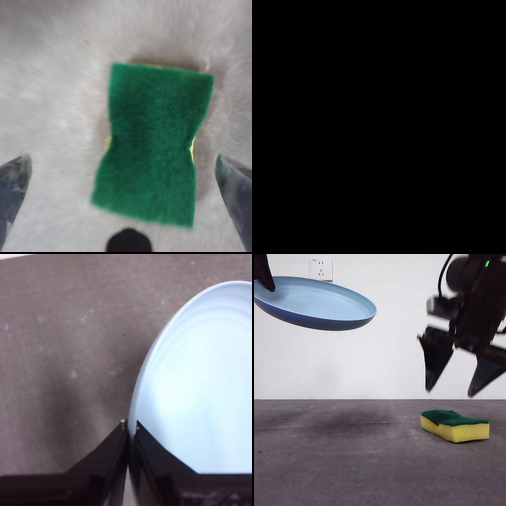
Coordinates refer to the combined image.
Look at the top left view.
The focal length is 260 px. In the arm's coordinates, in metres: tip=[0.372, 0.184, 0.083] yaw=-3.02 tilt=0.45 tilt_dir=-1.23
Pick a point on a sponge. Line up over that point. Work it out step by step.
Sponge: at (152, 140)
Where the gripper would land: (130, 154)
Offset right in the image ~ 0.014 m
Offset up in the image ~ 0.008 m
Image right, in the arm's axes = (cos(yaw), sin(yaw)) = (cos(-3.02), sin(-3.02)) = (-0.993, -0.121)
Image up, in the arm's axes = (-sin(yaw), cos(yaw)) = (0.121, -0.993)
Move = offset right * image right + offset up * image up = 0.014 * (-0.993, -0.121) + 0.008 * (0.121, -0.993) = (-0.013, -0.010) m
Goal = tip + move = (0.372, 0.184) + (-0.013, -0.010) = (0.359, 0.174) m
Distance to move = sqrt((-0.013)**2 + (-0.010)**2) = 0.016 m
Lined up already (within 0.02 m)? 0.016 < 0.02, so yes
